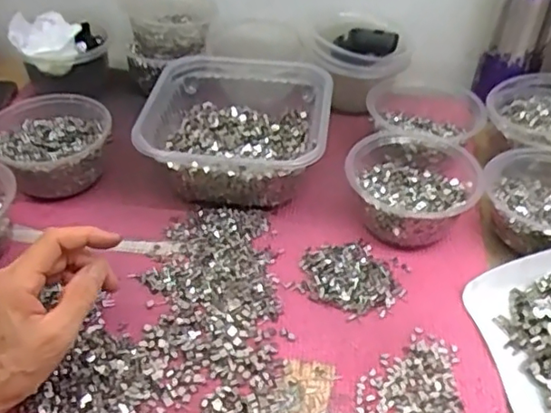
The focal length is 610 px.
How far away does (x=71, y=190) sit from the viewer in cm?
56.6

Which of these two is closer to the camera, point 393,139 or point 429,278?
point 429,278

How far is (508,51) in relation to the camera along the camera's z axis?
2.190 ft

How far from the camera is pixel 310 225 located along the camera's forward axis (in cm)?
56.0

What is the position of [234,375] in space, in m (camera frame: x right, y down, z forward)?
(-0.030, 0.123, 0.444)

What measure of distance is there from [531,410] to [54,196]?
43.8 centimetres

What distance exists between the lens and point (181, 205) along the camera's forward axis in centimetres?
58.1

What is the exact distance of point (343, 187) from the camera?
1.863ft

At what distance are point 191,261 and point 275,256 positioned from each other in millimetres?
73

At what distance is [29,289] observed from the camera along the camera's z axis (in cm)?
38.4

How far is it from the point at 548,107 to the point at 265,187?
0.31 meters

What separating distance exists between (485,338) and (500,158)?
0.18 m

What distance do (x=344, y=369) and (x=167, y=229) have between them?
0.678ft

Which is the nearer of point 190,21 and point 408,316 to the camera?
point 408,316

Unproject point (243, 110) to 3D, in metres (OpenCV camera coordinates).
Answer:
(-0.034, -0.102, 0.648)

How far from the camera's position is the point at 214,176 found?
539 millimetres

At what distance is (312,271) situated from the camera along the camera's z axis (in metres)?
0.52

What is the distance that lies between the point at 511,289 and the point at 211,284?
0.25 m

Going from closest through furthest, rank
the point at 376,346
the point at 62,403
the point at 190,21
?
the point at 62,403 → the point at 376,346 → the point at 190,21

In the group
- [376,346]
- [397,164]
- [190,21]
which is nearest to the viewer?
[376,346]

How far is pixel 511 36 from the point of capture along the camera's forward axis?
0.66 m

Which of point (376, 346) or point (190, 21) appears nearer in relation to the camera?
point (376, 346)

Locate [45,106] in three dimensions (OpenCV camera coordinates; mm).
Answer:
(-230, -100, 610)
